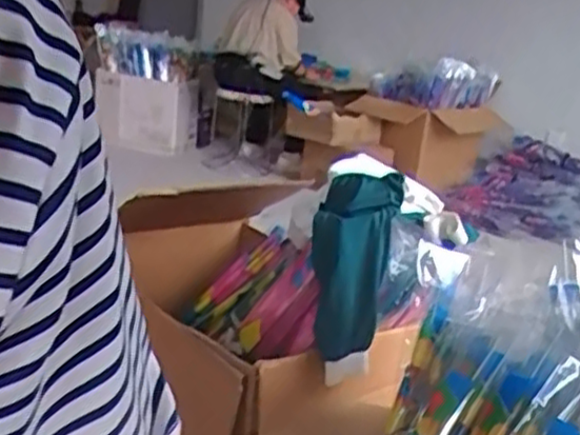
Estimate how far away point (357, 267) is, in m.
1.11
